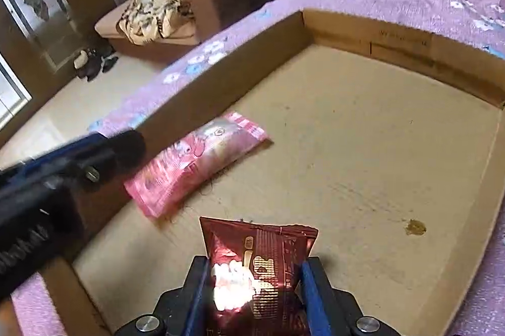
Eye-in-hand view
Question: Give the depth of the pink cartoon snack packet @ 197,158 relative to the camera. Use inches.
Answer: 7.6 in

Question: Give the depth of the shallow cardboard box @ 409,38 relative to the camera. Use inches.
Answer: 8.2 in

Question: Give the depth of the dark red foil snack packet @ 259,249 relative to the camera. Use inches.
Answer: 4.5 in

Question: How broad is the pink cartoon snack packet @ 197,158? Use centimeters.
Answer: 3.3 cm

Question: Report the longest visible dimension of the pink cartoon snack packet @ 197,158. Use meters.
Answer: 0.095 m

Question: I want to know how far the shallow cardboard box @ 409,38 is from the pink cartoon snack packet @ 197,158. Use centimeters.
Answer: 19.2 cm

